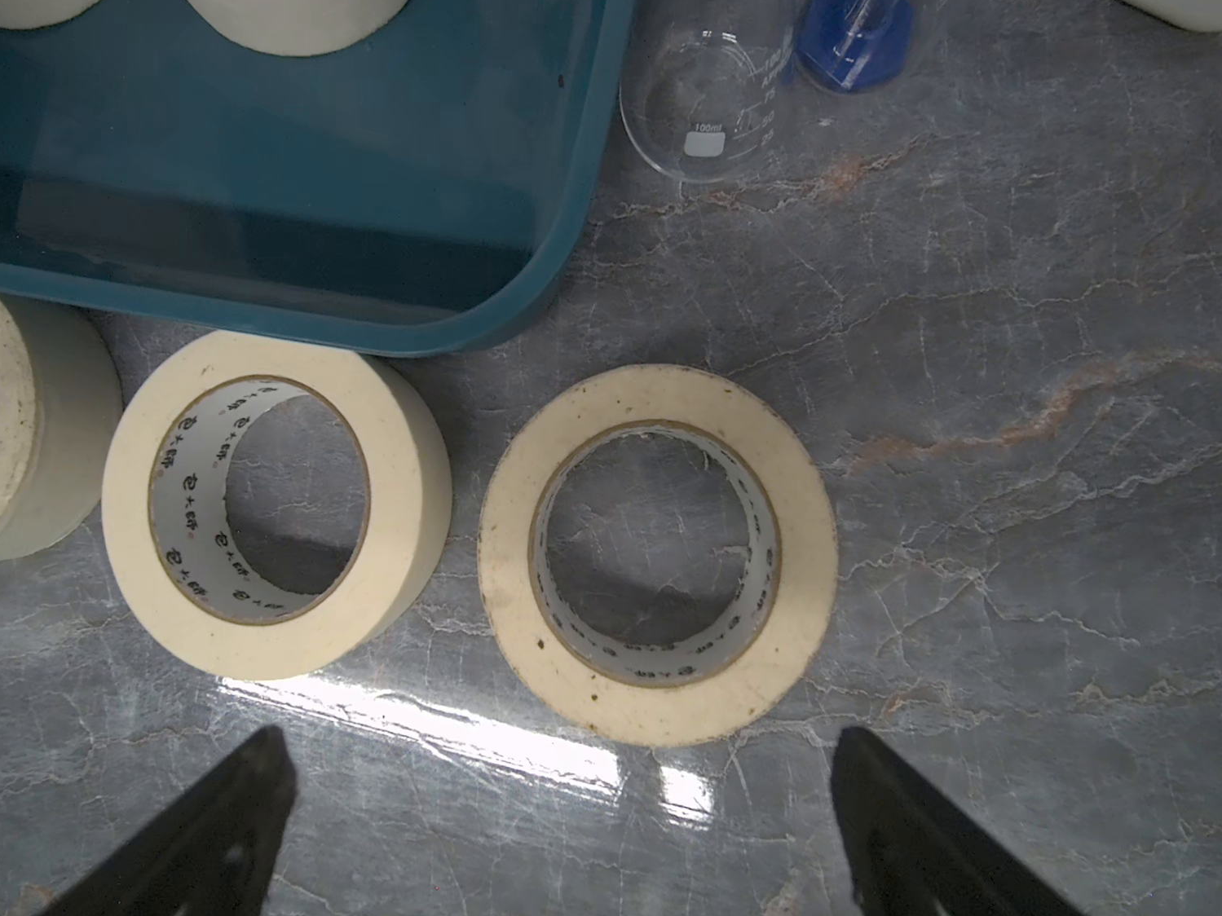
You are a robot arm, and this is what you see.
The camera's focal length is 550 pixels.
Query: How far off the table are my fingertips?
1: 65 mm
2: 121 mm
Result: 2
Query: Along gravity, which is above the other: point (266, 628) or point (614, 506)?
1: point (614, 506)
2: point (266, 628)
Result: 2
